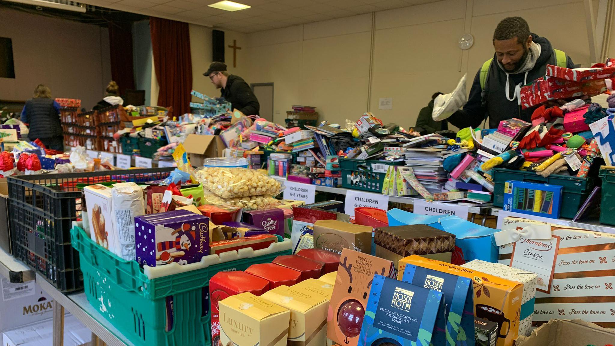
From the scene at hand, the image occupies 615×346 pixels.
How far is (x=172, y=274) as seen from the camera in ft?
3.35

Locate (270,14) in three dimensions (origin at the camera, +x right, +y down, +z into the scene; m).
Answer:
(-0.75, -3.24, 7.99)

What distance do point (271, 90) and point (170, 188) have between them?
8.54 metres

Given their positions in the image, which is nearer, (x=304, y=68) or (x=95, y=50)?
(x=304, y=68)

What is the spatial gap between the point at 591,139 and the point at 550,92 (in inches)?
14.3

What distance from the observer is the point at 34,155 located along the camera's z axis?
92.0 inches

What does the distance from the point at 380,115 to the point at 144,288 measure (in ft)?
23.4

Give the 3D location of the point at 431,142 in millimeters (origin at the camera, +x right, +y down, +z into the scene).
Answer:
(840, -206, 2637)

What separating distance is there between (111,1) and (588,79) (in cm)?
775

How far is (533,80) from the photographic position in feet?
8.05

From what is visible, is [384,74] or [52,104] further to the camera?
[384,74]

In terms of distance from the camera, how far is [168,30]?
8836 millimetres

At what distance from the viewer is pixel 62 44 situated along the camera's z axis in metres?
10.1

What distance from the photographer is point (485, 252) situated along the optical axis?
991 mm

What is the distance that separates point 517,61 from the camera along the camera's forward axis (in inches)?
96.7

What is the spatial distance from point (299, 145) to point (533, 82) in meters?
1.76

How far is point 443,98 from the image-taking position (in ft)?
8.70

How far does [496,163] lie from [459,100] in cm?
53

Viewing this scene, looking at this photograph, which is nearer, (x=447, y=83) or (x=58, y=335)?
(x=58, y=335)

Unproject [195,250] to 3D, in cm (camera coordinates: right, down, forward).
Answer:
(-31, 21, 108)

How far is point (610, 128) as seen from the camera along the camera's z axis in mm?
1900

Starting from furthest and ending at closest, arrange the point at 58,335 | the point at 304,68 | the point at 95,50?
the point at 95,50
the point at 304,68
the point at 58,335

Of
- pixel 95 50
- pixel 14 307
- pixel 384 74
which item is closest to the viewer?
pixel 14 307
